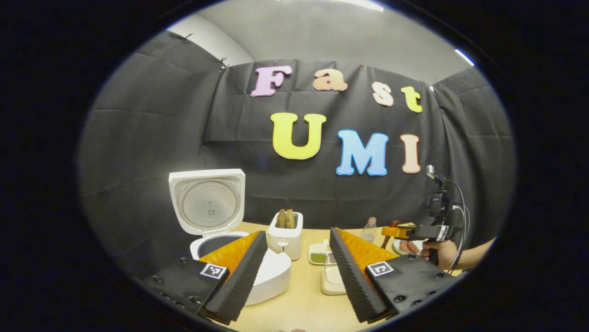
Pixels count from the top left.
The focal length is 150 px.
What distance separates the point at (220, 240) from the camera?
Roughly 0.437 m.
Checking: how far is the point at (251, 139) from my camera right now?
Depth: 0.928 m.
What's the distance from my viewpoint to the point at (369, 192)?
The point at (369, 192) sits about 0.888 m away.
What's the distance from my viewpoint to the point at (331, 135)?
Approximately 0.901 m.
